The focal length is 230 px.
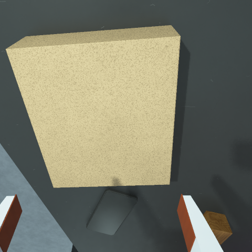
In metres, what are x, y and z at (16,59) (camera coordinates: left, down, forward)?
(0.119, -0.073, 0.242)

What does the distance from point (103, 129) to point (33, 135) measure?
0.149 meters

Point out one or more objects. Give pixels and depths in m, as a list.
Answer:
- cube (218, 226): 0.459 m
- box (101, 103): 0.273 m

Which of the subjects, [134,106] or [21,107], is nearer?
[134,106]

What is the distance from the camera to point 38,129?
0.295 m

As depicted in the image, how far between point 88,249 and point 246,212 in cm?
38.4

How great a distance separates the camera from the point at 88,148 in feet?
1.026

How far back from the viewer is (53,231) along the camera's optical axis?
2193 millimetres

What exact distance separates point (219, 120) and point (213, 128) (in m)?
0.016

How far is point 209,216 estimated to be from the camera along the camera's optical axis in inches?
18.56

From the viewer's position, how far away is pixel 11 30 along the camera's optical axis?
0.283m

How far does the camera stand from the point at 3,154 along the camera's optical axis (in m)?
1.634

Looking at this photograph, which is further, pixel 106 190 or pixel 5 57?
pixel 106 190

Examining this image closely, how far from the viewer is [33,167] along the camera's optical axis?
416 mm

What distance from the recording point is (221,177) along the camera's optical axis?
429 millimetres

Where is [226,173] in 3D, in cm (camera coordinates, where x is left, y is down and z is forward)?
(-18.3, 8.7, 42.3)

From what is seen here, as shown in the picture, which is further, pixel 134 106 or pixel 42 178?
pixel 42 178

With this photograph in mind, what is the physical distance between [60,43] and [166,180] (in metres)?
0.241
